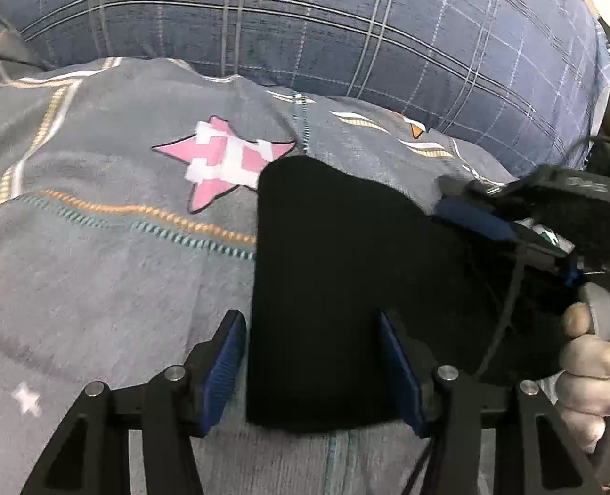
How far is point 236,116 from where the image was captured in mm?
207

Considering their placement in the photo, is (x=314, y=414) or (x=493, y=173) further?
(x=493, y=173)

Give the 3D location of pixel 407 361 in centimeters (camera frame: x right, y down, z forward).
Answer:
(3.2, 3.6, 8.2)

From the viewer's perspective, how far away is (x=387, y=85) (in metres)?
0.308

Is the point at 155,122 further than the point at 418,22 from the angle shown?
No

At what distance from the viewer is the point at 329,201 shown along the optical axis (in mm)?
159

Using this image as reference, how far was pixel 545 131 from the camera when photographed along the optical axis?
369mm

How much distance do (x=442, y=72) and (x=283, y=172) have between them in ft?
0.953

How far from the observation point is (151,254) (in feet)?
0.417

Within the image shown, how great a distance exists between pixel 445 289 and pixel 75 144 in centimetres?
25.3

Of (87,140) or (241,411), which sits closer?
(241,411)

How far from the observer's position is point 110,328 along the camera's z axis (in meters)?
0.105

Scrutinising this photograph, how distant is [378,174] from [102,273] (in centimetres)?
20.4

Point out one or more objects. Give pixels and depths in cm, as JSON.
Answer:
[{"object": "grey bedspread", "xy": [92, 253], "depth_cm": 11.6}, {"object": "pants", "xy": [351, 281], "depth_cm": 13.5}, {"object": "plaid pillow", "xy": [313, 9], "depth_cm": 22.5}]

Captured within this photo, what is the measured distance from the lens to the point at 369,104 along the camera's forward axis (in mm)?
306

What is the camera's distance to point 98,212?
0.415 ft

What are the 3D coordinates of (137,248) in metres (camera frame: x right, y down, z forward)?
(-0.083, 0.001, 0.126)

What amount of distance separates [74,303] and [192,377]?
0.268 feet
